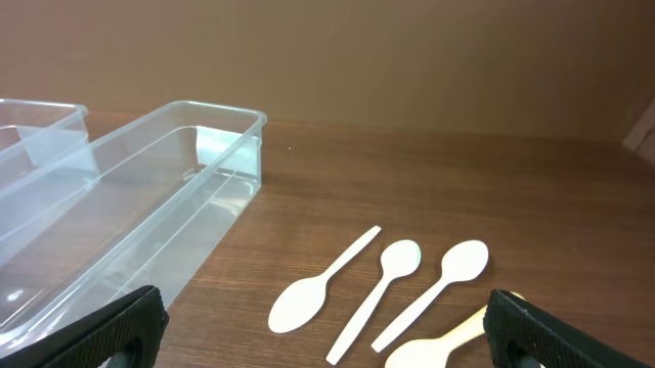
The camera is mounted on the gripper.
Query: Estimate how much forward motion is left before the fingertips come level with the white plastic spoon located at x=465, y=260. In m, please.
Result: ~0.204 m
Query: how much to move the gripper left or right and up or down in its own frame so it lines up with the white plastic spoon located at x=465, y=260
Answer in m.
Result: right by 0.142 m and down by 0.141 m
